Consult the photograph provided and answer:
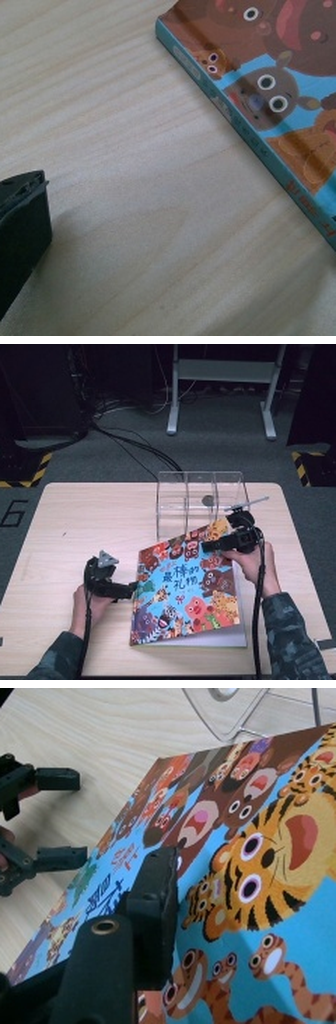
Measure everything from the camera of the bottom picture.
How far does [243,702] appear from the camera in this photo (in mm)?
279

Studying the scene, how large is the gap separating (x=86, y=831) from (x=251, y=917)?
269 millimetres

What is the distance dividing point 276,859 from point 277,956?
0.026 m

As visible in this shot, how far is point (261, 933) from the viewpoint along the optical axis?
72mm

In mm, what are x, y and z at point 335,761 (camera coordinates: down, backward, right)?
(-25, -82, 44)

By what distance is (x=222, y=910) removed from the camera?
0.089 m

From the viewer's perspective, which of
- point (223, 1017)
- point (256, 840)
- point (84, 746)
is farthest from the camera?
point (84, 746)

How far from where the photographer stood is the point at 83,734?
379 mm

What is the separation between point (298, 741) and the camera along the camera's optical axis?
10.6 cm

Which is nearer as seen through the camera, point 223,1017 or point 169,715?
point 223,1017

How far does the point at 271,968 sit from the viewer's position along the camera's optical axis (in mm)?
65

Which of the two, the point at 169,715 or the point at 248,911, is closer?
the point at 248,911

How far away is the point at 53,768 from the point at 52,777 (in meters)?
0.010

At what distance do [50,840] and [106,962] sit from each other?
30.8 centimetres

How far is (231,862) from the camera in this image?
3.89 inches

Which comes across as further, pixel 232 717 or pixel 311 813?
pixel 232 717

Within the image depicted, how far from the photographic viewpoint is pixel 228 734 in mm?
272

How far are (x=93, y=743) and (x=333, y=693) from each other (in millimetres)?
242

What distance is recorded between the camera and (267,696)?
10.61 inches

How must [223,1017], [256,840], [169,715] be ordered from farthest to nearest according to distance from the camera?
[169,715]
[256,840]
[223,1017]

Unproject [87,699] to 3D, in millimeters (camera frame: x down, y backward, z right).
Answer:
(-187, -396, -94)

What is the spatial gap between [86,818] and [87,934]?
0.273 metres

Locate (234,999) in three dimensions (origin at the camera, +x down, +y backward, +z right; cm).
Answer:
(3.1, -6.9, 1.4)
